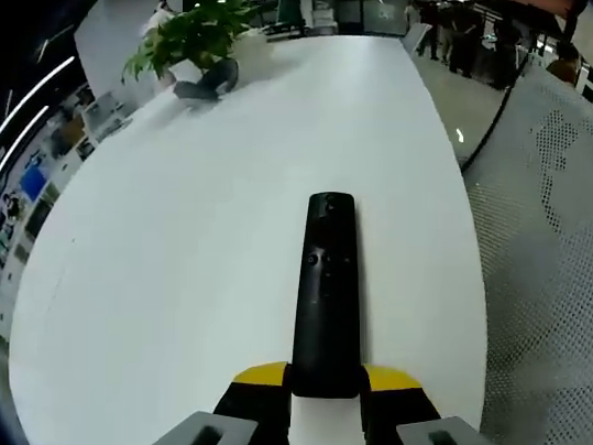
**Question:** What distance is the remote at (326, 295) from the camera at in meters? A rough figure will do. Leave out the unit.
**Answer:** 0.12

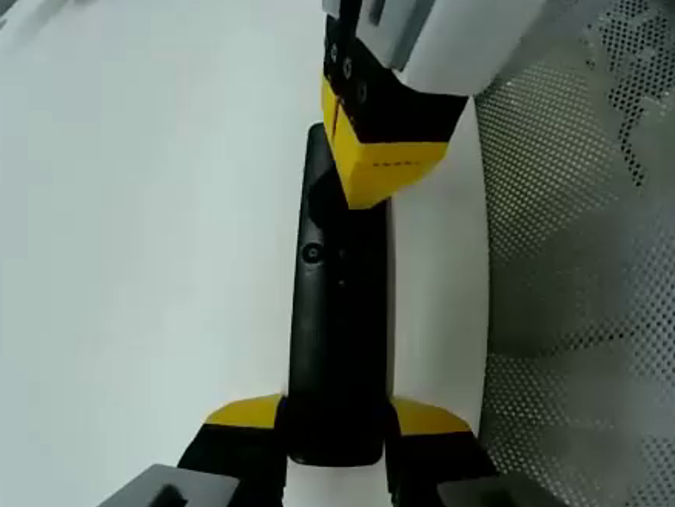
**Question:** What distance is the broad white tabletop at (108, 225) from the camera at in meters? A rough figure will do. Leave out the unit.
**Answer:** 0.15

